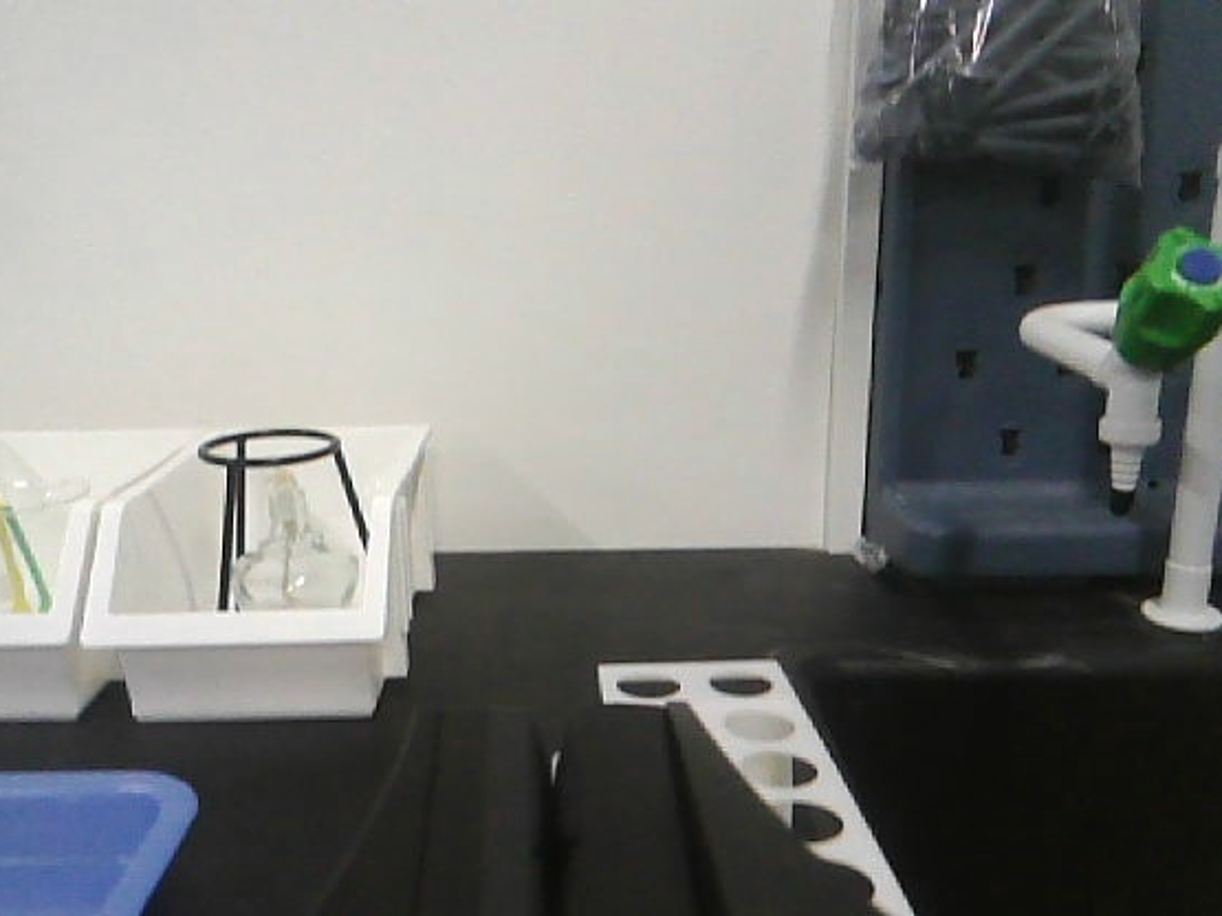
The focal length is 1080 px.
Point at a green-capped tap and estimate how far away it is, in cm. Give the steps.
Location: (1179, 289)
Edges: (1136, 271), (1218, 331)
Size in the image = √((1218 − 1136)² + (331 − 271)²) = 102 px
Physical size ≈ 3.9 cm
Depth = focal length × physical size ÷ size in the image = 1080 × 3.9 ÷ 102 = 41.3 cm
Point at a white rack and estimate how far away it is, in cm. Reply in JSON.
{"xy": [773, 740], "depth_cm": 37.4}
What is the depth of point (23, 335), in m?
0.808
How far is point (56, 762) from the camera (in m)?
0.548
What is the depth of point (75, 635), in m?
0.560
